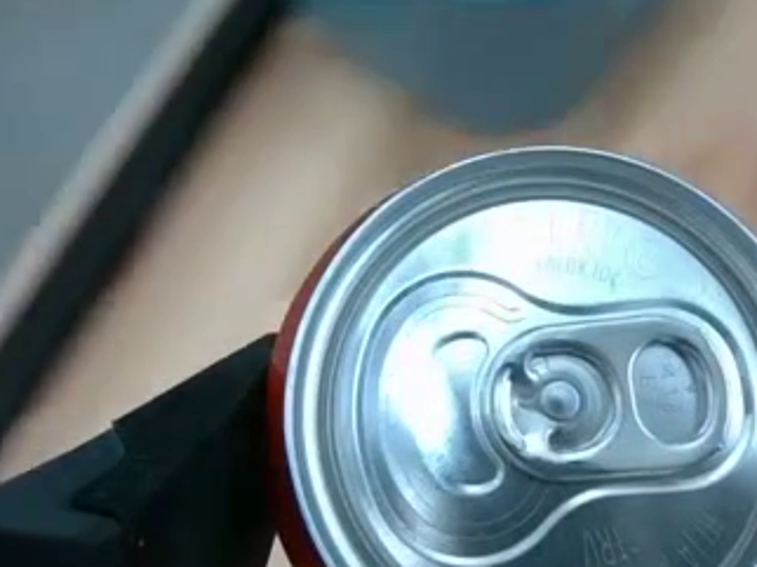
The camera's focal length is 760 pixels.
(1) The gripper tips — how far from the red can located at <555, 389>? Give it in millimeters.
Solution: 32
